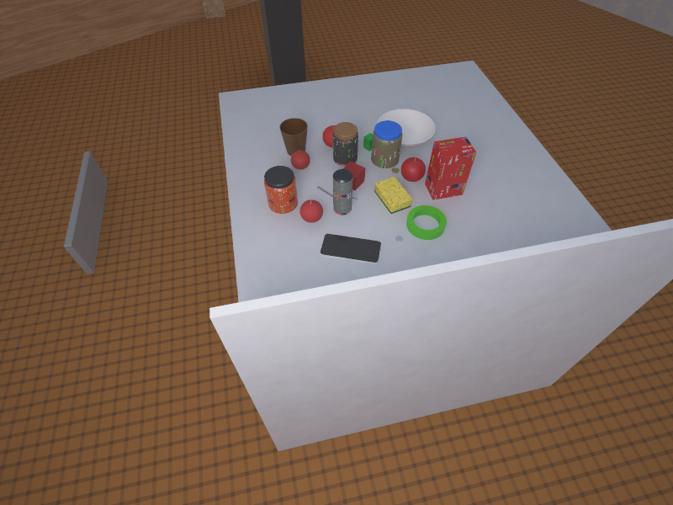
Can you tell how far the cup @ 294,140 is from the camera?
[A] 0.82 meters
[B] 1.30 meters
B
The sponge @ 393,194 — depth?
[A] 1.20 meters
[B] 1.88 meters
A
Am I right that the box @ 449,167 is closer to the camera than the point at 223,363, or not?
[A] No
[B] Yes
B
Camera distance of the can @ 342,191?
[A] 1.12 meters
[B] 0.61 meters
A
I'd like to know the distance between the cup @ 294,140 and the point at 394,144.
[A] 0.21 meters
[B] 0.15 meters
[C] 0.45 meters
[D] 0.31 meters
D
Which is the far one, the point at 349,153 or the point at 55,218?
[A] the point at 55,218
[B] the point at 349,153
A
camera to the point at 329,157 distance pls
[A] 0.31 meters
[B] 0.15 meters
[C] 0.65 meters
[D] 1.35 meters
D
i need the depth for the point at 342,253
[A] 1.11 meters
[B] 1.89 meters
A
